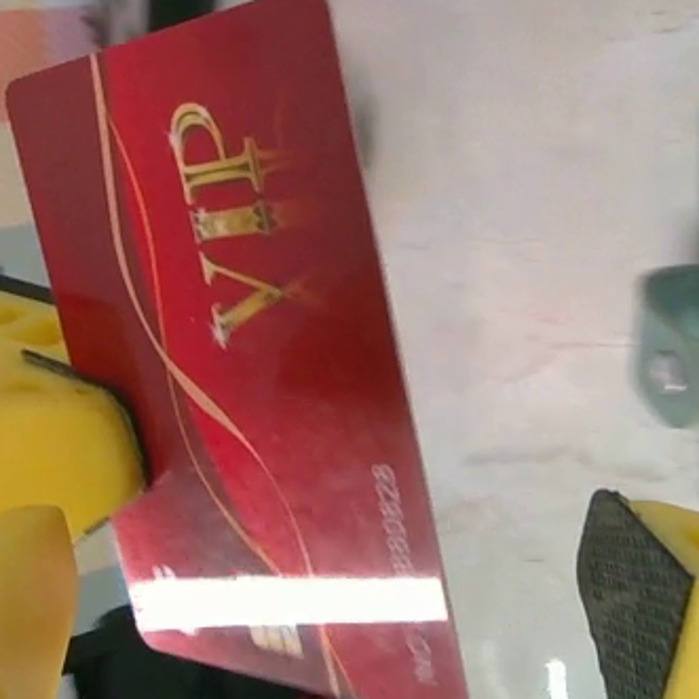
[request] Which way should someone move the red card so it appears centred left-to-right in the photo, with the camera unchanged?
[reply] Right
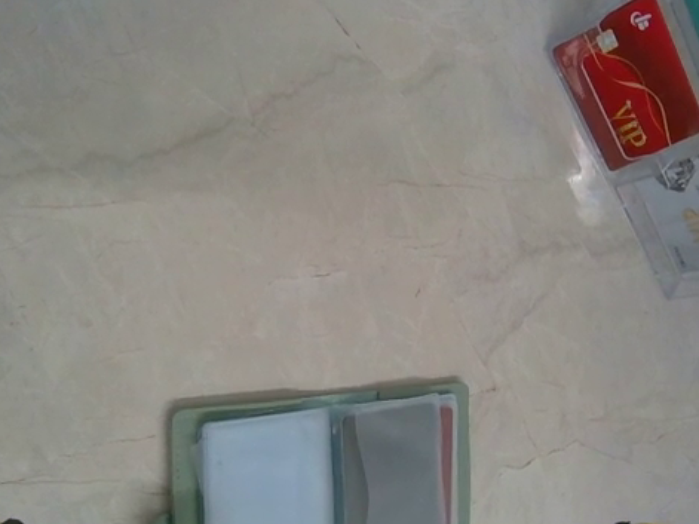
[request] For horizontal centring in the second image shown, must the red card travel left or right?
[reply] Left
